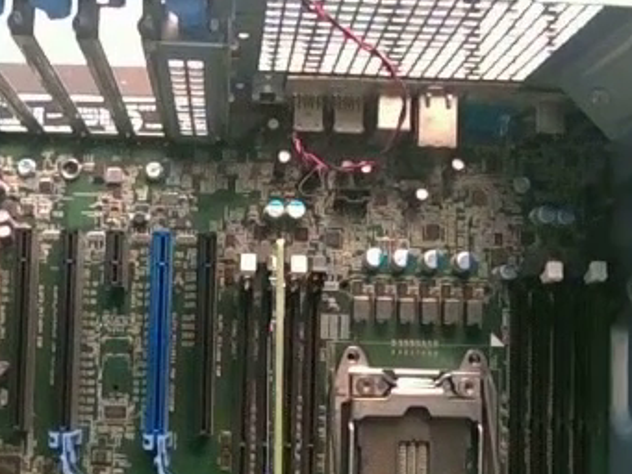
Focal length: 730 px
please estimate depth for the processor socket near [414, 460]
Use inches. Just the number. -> 12.9
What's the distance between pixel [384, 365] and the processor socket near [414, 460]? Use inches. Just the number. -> 1.8
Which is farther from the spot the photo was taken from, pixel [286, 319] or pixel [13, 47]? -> pixel [286, 319]
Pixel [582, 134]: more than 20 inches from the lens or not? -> No.
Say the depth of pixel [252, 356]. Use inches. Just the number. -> 12.8
